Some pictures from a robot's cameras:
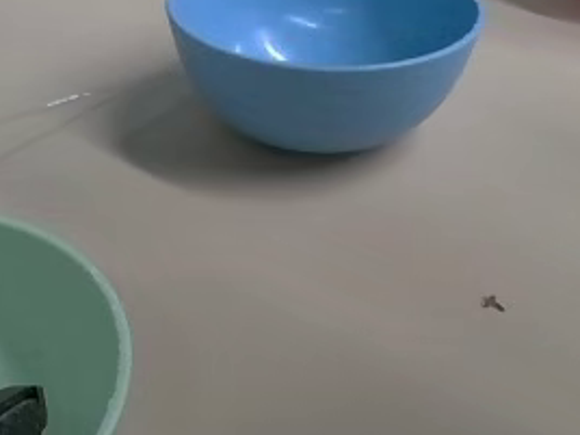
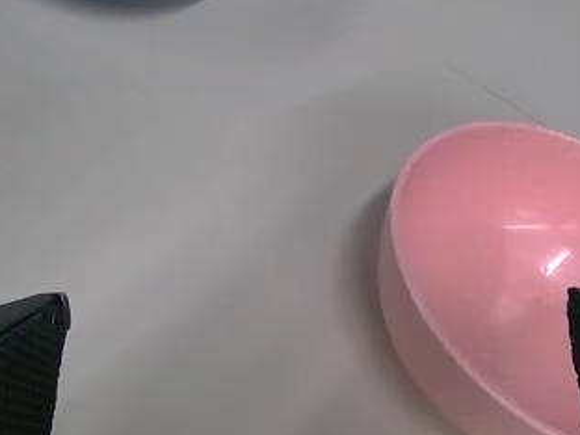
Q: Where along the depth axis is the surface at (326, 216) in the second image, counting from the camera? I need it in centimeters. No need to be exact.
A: The depth is 30 centimeters.
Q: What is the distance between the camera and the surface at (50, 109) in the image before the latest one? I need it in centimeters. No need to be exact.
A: I'd say 41 centimeters.
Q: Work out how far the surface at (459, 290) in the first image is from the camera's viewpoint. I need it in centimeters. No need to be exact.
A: It's about 30 centimeters away.
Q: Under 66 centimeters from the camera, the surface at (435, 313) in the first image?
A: Yes
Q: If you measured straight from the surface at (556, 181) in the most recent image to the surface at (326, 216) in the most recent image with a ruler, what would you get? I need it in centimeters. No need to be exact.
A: Straight line: 9 centimeters.
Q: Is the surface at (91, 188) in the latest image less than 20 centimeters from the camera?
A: No
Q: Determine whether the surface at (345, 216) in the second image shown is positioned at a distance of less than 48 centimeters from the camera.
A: Yes
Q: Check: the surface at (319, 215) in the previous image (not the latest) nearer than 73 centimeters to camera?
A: Yes
